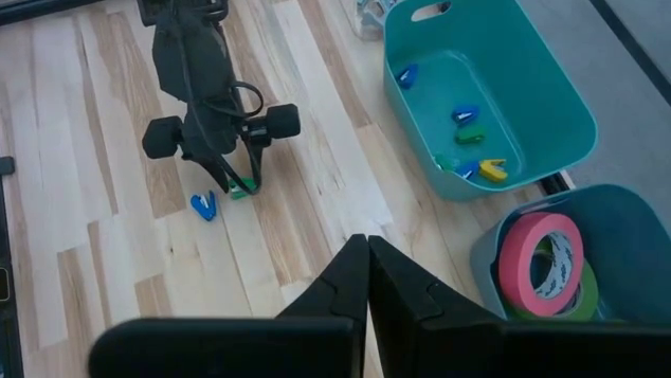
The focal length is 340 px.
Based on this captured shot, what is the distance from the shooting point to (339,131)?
518 millimetres

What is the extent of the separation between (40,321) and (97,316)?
0.226 ft

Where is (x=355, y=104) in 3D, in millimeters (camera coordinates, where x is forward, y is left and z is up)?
(532, -30, 131)

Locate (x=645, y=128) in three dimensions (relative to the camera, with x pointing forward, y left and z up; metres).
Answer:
(1.539, -1.401, 0.273)

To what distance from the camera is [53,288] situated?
43.9 cm

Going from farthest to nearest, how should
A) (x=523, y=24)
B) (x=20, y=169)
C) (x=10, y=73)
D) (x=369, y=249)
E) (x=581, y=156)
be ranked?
(x=10, y=73), (x=20, y=169), (x=523, y=24), (x=581, y=156), (x=369, y=249)

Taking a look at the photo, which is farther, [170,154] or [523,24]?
[523,24]

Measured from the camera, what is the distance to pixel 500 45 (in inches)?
19.32

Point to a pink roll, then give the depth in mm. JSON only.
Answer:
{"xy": [541, 261], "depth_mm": 449}

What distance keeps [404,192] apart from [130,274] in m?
0.39

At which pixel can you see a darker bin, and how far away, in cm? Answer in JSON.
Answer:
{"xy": [588, 227], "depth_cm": 42.6}

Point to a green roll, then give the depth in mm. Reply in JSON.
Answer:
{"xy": [583, 297], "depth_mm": 423}

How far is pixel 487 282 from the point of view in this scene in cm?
39.5

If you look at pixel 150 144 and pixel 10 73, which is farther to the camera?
pixel 10 73

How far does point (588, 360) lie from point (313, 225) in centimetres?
44.3

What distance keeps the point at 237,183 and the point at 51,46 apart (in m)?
0.41

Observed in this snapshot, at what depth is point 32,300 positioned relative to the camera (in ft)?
1.43

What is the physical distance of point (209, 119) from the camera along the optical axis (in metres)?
0.35

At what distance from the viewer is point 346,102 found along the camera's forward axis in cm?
53.3

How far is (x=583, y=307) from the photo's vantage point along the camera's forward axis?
42.1 centimetres
